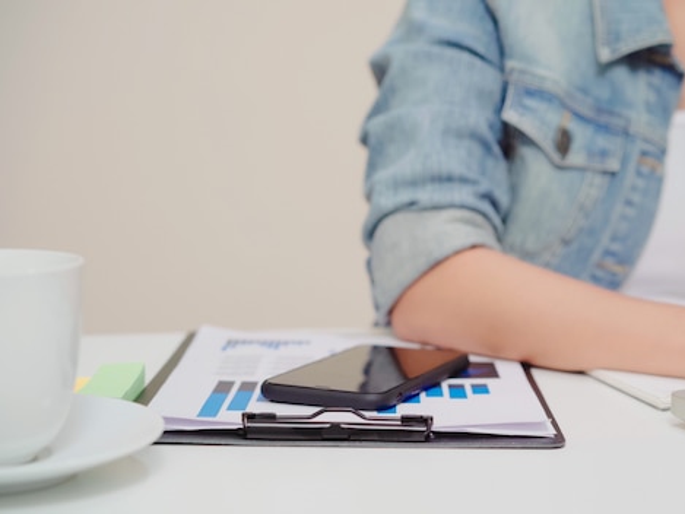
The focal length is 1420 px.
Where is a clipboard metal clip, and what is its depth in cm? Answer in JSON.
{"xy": [335, 427], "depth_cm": 77.0}
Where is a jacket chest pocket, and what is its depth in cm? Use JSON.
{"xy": [557, 167], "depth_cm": 115.6}
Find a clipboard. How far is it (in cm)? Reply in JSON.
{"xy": [341, 428], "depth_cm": 77.0}
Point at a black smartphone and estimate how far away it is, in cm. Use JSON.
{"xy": [364, 377], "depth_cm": 83.5}
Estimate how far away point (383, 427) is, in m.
0.771
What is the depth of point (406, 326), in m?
1.023
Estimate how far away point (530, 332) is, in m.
0.942
